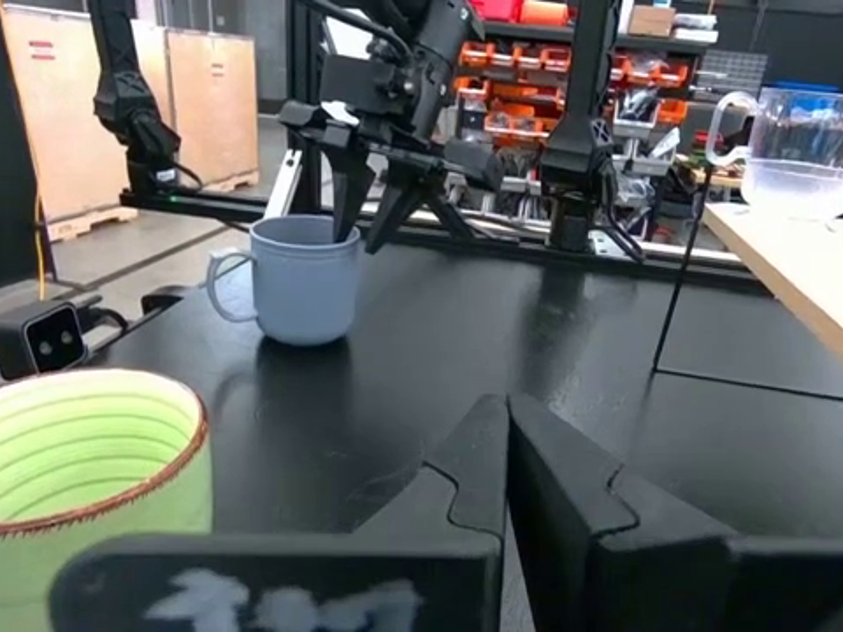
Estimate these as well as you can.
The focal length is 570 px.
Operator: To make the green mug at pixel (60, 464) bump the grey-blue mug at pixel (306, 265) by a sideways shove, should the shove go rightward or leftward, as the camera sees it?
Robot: rightward
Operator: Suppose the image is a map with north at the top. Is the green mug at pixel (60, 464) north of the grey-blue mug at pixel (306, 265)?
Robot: no
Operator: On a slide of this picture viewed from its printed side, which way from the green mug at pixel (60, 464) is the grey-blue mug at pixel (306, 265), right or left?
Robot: right
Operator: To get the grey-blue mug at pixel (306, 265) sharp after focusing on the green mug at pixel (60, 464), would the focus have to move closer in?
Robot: no
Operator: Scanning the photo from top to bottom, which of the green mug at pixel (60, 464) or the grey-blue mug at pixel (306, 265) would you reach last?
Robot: the green mug
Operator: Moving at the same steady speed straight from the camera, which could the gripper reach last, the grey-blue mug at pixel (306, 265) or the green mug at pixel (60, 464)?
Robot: the grey-blue mug
